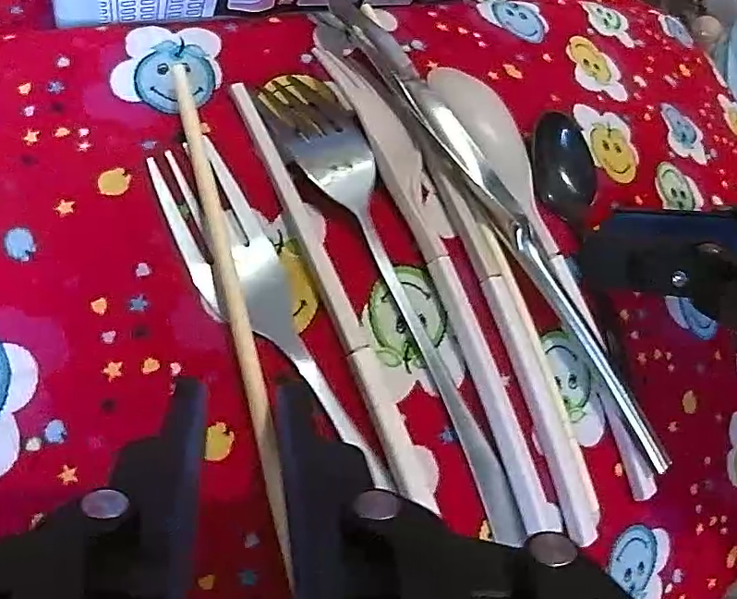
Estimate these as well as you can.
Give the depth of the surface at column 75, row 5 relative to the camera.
152 millimetres
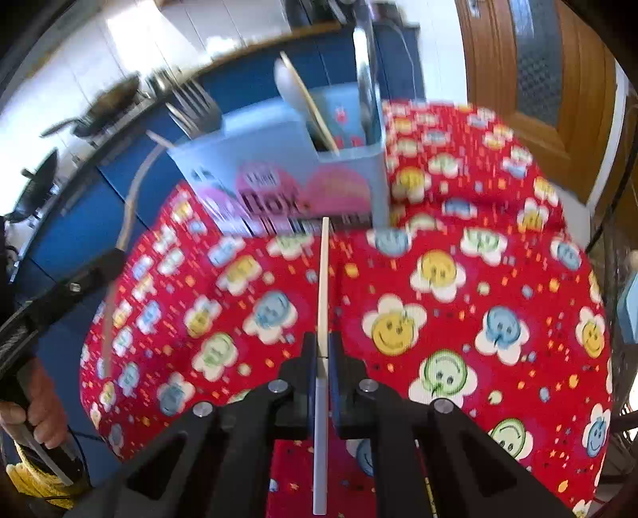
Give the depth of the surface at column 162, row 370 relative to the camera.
175 millimetres
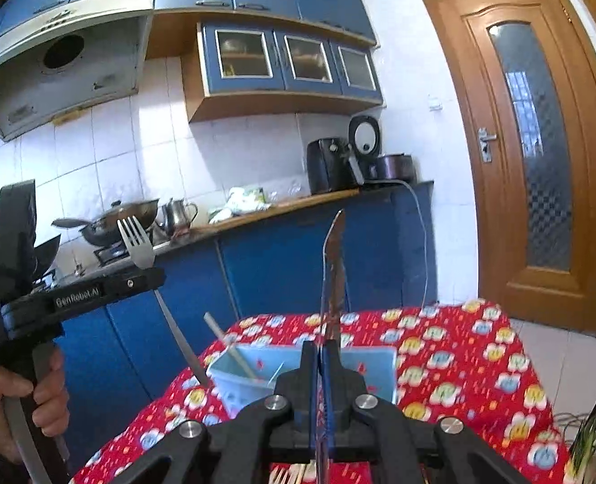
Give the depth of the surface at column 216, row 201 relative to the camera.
1301 millimetres
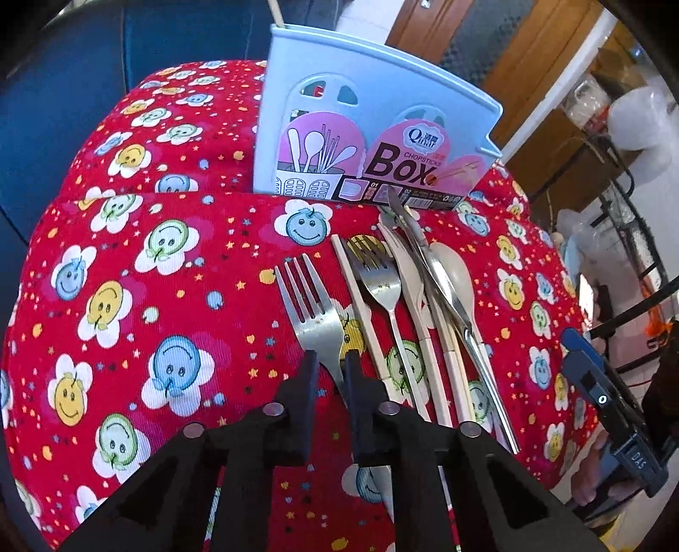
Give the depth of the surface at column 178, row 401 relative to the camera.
99 millimetres
